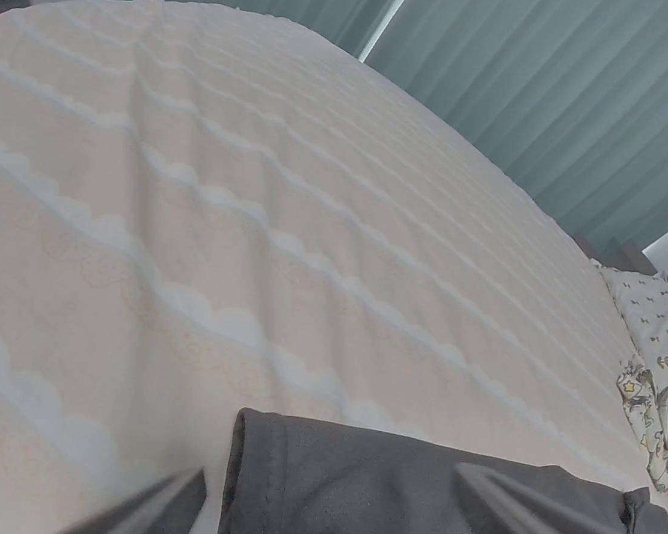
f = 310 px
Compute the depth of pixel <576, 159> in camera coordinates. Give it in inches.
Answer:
about 49.9 inches
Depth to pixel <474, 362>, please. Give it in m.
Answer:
about 0.221 metres
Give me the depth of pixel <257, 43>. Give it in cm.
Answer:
about 51.8 centimetres
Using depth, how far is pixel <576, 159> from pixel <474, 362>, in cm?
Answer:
about 161.1 centimetres
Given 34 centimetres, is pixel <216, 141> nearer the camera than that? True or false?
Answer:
true
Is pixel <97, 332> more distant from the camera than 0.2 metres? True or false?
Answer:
false
